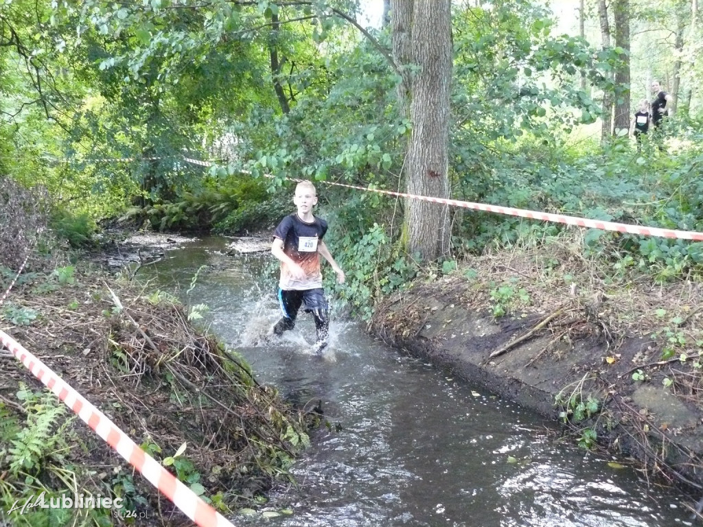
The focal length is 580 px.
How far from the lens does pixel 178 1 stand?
790 cm

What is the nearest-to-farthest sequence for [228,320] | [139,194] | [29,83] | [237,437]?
[237,437]
[228,320]
[29,83]
[139,194]

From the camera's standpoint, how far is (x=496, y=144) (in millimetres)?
9477

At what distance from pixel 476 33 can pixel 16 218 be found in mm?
7258

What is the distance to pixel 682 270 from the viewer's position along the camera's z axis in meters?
6.13

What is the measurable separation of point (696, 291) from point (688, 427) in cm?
180

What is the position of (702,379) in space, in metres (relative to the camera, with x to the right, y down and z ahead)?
(2.65, 0.87, 4.39)

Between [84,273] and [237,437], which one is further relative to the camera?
[84,273]

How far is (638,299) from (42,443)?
17.0 ft

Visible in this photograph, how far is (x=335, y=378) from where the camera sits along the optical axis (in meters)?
6.28

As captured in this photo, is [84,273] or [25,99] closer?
[84,273]

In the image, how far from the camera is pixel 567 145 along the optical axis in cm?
1351

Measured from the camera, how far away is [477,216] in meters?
8.73

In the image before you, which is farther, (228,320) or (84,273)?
(228,320)

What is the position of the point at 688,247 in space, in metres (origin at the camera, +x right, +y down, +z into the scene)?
(3.55, -0.17, 6.14)

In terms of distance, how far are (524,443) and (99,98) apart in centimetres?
1210

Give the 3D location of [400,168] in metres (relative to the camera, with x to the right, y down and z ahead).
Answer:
(0.75, -1.45, 8.87)

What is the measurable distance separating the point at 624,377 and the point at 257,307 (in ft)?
17.5

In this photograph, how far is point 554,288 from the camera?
6.43 m

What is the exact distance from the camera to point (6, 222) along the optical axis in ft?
21.4

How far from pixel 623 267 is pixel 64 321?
18.1ft

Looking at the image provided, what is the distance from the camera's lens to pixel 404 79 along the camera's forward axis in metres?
8.01

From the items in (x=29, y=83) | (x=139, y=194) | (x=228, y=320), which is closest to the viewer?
(x=228, y=320)
